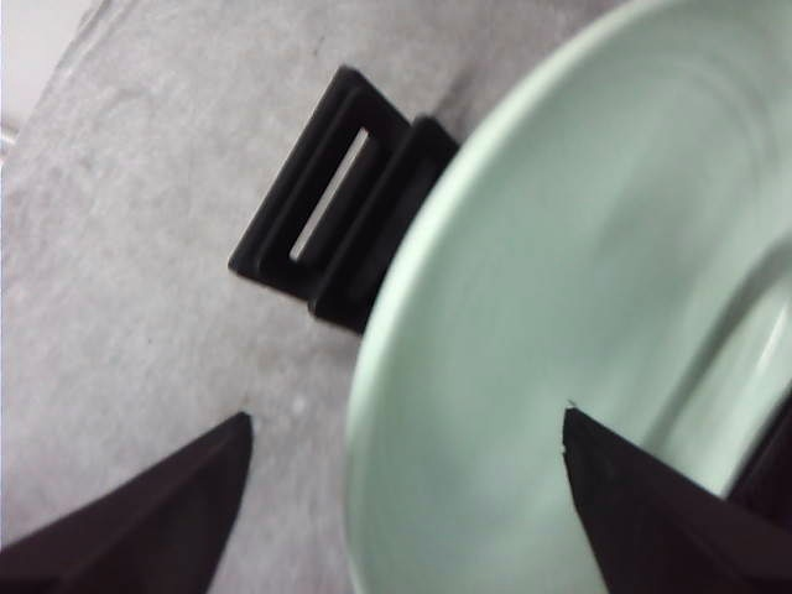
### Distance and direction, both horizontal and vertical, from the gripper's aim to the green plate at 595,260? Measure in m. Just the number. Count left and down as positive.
-0.051, -0.026

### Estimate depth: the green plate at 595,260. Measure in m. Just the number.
0.153

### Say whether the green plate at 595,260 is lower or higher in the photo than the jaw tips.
higher

